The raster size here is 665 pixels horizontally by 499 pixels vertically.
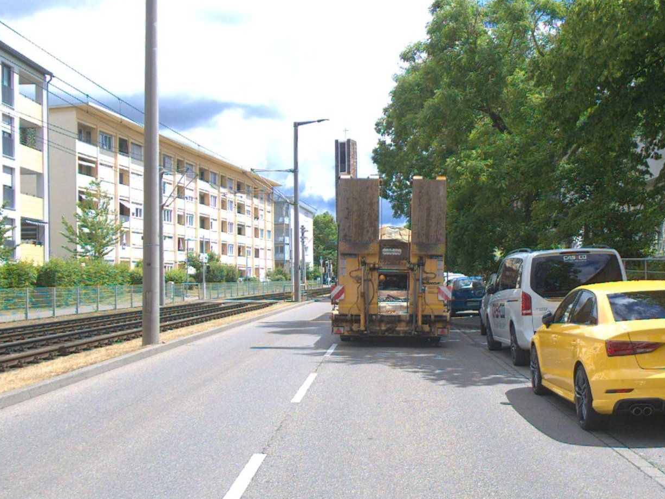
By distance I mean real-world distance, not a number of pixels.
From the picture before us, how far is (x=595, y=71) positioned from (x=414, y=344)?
23.1 ft

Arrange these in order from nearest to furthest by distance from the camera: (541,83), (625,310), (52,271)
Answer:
(625,310) → (541,83) → (52,271)

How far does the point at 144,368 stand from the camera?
14237mm

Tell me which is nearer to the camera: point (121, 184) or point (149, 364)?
point (149, 364)

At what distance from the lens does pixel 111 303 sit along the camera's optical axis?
1613 inches

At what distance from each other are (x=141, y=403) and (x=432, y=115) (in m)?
15.1

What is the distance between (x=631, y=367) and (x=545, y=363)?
2.95m

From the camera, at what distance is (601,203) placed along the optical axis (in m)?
21.6

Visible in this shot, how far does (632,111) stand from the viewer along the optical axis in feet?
61.3

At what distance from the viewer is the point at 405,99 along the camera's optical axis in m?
26.9

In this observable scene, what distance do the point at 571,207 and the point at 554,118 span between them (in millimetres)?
3069

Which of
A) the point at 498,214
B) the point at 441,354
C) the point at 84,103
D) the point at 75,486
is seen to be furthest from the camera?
the point at 84,103

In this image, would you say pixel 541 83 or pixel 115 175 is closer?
pixel 541 83

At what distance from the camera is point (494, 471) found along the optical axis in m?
6.81

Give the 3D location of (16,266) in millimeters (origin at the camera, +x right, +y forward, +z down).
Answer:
(-15114, 43126, 799)

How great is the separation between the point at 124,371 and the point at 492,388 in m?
5.74

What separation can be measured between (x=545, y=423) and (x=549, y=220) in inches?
696

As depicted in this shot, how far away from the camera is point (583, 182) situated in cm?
2186

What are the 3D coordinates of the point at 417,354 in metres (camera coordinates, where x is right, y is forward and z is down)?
(1.67, 17.01, 1.95)

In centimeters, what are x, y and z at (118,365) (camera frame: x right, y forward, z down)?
(-340, 1417, 177)

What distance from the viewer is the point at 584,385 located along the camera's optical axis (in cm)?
880

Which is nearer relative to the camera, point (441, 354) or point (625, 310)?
point (625, 310)

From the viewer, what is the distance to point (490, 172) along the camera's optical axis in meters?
22.5
